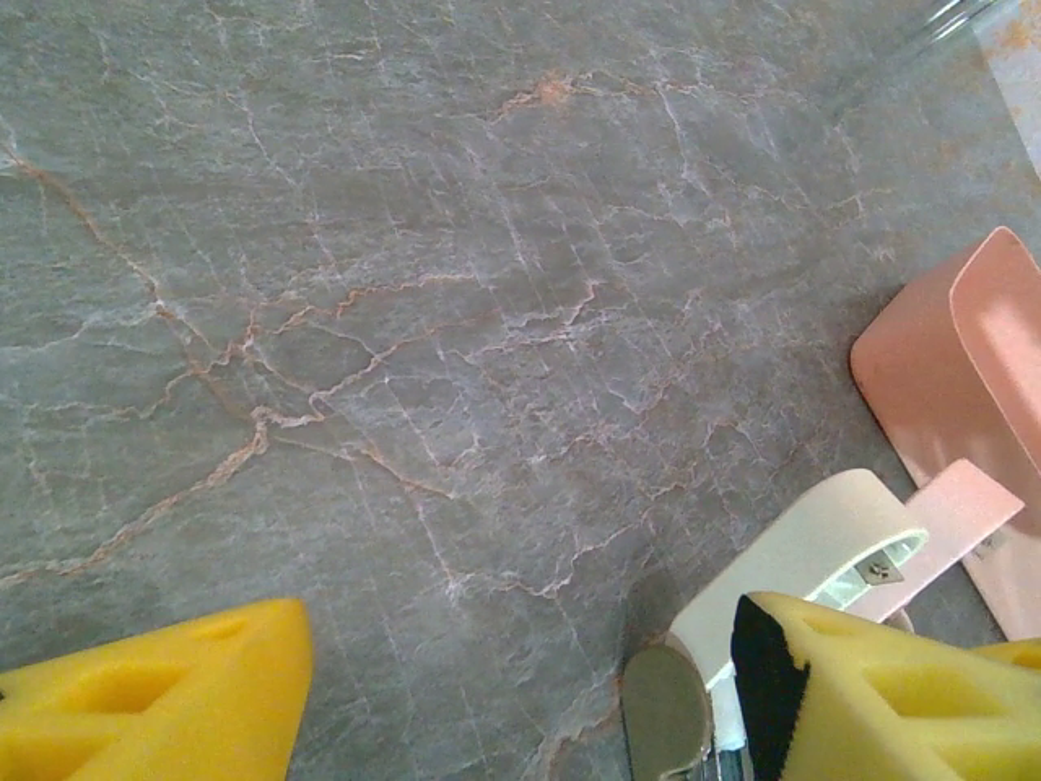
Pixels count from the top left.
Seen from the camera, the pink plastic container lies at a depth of 229 mm.
